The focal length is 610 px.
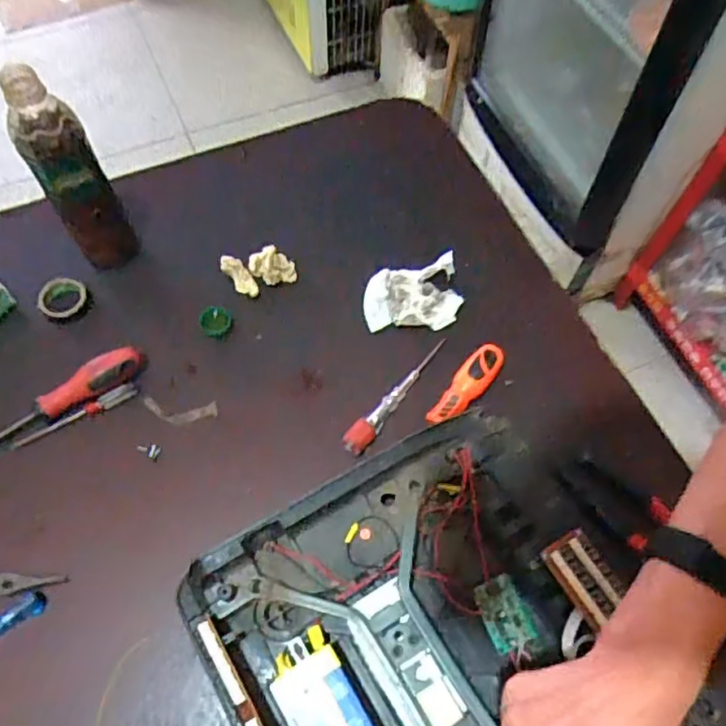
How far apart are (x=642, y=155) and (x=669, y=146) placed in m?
0.062

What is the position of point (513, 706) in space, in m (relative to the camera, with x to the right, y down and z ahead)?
(0.093, 0.212, 0.364)

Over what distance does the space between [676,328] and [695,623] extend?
1198mm

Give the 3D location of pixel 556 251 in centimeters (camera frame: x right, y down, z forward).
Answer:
(45.7, -25.6, 143.8)

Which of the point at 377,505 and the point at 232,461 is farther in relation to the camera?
the point at 232,461

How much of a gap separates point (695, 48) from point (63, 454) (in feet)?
3.385

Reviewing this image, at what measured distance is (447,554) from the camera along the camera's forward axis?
507mm

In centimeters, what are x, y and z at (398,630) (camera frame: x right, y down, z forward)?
(2.9, 20.7, 46.2)

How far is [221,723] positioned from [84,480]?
0.247 meters

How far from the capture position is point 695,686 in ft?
1.104

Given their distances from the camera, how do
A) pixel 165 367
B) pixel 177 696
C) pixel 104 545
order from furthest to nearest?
pixel 165 367 > pixel 104 545 > pixel 177 696

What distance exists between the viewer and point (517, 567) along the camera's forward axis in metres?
0.500

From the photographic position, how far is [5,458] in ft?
1.907

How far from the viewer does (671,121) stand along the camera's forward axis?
3.527ft

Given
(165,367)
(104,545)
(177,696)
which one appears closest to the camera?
(177,696)

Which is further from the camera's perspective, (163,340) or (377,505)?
(163,340)

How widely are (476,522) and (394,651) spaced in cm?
12.6

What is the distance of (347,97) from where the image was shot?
2.106 metres

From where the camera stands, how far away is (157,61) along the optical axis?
1.832 metres

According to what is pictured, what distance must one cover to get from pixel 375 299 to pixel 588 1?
0.931 m

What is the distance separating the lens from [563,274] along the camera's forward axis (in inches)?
57.61

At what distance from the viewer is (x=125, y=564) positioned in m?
0.555
